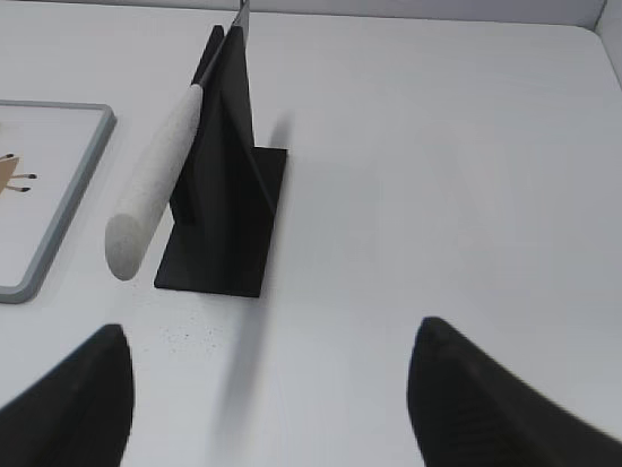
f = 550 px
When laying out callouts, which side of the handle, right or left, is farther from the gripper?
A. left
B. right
A
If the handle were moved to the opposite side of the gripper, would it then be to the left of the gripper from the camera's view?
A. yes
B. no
B
